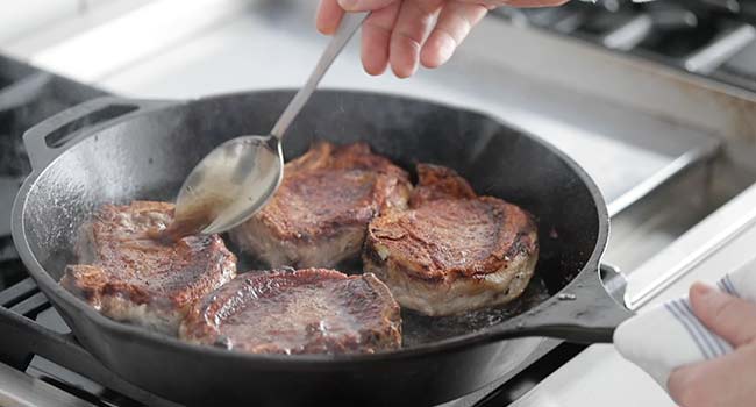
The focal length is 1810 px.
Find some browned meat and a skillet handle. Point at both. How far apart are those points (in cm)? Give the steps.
Browned meat: pixel (298, 315), depth ≈ 84.9 cm
Skillet handle: pixel (78, 126), depth ≈ 103.5 cm
Offset in the image plane ≈ 16.6 cm
Depth offset = 103.5 - 84.9 = 18.6 cm
Total distance = √(offset in the image plane² + depth offset²) = √(16.6² + 18.6²) = 24.9 cm
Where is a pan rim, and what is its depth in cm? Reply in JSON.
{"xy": [272, 357], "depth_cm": 76.9}
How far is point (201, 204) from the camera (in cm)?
95.1
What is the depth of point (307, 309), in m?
0.855
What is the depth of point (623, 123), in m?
1.182
